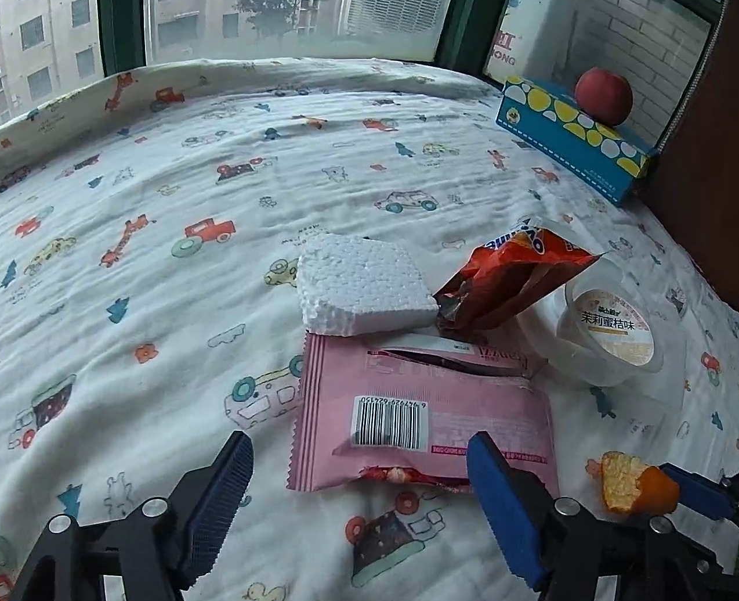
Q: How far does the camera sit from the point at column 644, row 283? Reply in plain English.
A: Looking through the camera, the point at column 644, row 283 is about 28.3 centimetres away.
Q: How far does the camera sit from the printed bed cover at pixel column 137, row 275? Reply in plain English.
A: Looking through the camera, the printed bed cover at pixel column 137, row 275 is about 18.9 centimetres away.
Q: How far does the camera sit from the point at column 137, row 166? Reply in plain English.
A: Looking through the camera, the point at column 137, row 166 is about 26.9 centimetres away.
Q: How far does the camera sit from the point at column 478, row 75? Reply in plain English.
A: Looking through the camera, the point at column 478, row 75 is about 65.5 centimetres away.
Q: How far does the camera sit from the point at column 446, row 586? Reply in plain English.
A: Looking through the camera, the point at column 446, row 586 is about 11.1 centimetres away.
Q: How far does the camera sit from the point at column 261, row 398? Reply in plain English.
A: Looking through the camera, the point at column 261, row 398 is about 15.4 centimetres away.
